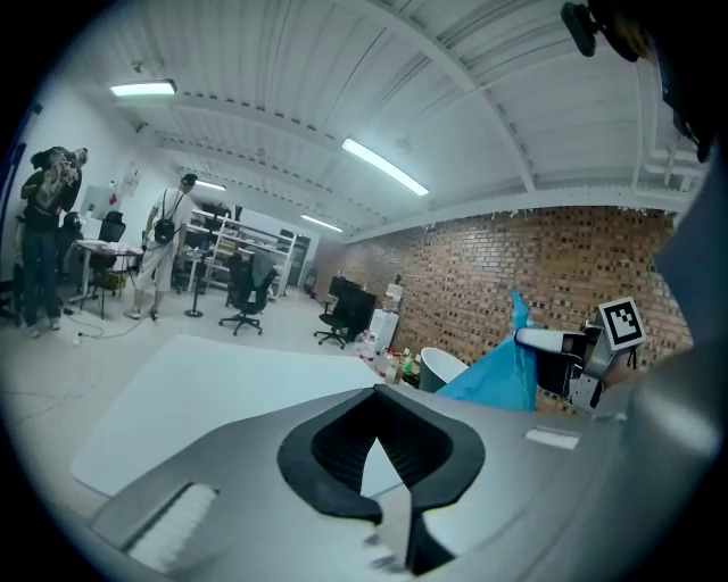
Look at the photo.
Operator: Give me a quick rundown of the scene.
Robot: It's a workshop-style office with a white corrugated ceiling, a brick wall on the right and a white table in front of the gripper. Two people stand at the left near a desk, with office chairs and shelving further back.
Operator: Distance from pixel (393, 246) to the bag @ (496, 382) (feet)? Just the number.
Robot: 10.8
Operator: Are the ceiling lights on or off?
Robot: The ceiling lights are on.
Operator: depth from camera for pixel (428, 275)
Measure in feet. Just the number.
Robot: 7.9
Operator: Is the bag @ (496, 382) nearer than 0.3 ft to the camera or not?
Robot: no
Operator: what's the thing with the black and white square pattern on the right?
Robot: A fiducial marker on a cube-shaped mount
